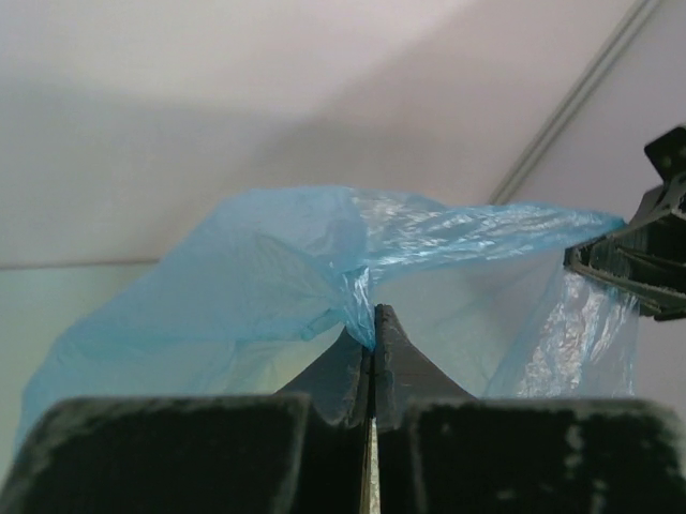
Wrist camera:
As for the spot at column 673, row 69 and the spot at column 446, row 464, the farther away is the spot at column 673, row 69.
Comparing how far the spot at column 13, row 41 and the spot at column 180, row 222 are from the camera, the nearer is the spot at column 13, row 41.
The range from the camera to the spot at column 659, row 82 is 0.717 meters.
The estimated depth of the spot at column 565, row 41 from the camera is 0.734 meters.
